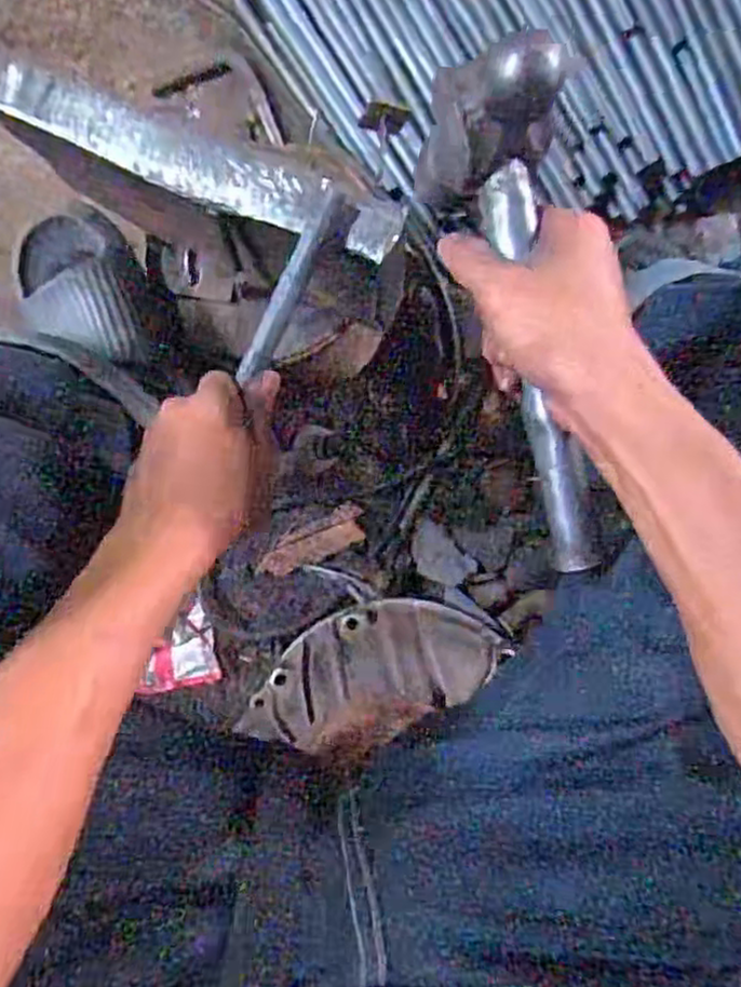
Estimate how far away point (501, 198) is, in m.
0.34
